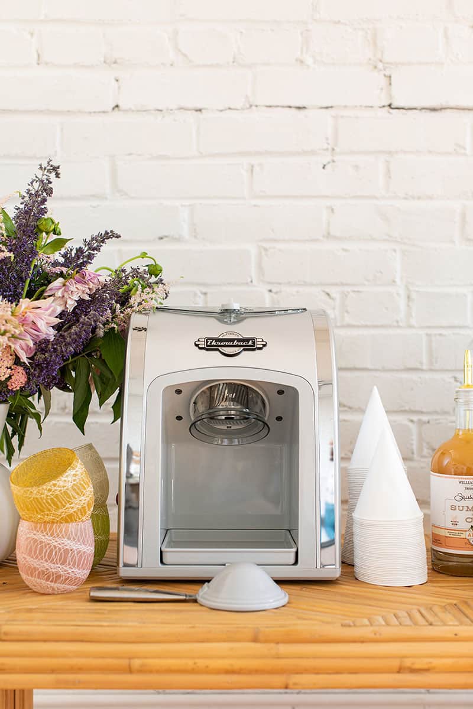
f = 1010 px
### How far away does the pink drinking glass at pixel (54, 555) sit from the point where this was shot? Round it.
116 cm

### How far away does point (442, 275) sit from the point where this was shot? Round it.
159 cm

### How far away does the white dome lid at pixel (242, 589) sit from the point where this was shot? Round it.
111 cm

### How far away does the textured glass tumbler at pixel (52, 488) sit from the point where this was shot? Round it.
116 cm

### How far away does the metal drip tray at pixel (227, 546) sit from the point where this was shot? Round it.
120 cm

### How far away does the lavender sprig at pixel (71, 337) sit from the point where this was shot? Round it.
120 cm

